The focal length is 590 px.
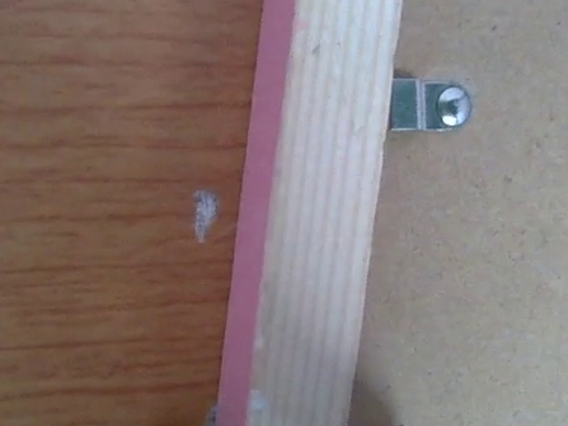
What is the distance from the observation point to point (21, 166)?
87mm

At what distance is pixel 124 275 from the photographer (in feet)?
0.30

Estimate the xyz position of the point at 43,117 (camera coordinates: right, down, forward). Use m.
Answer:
(-0.036, -0.014, 0.088)

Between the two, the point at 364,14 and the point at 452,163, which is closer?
the point at 364,14

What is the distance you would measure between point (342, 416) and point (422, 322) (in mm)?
28

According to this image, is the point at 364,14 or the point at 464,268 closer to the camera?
the point at 364,14

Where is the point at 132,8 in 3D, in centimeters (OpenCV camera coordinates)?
(-2.3, -3.1, 9.2)

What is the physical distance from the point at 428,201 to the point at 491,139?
16 millimetres

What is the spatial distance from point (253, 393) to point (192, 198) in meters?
0.03

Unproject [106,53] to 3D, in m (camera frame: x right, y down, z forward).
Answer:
(-0.027, -0.024, 0.091)

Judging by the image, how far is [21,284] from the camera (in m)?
0.09

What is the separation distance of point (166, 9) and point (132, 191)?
2.8 centimetres

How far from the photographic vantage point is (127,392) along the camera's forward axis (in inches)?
3.63

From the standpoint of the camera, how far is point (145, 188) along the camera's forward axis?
0.304ft

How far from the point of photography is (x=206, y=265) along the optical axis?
9.5 cm

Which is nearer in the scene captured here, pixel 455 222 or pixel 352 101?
pixel 352 101

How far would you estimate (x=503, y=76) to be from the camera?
0.10 meters

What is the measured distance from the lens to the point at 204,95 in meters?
0.10

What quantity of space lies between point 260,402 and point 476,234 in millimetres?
50

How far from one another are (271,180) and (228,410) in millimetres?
36

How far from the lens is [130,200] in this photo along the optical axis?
0.301ft
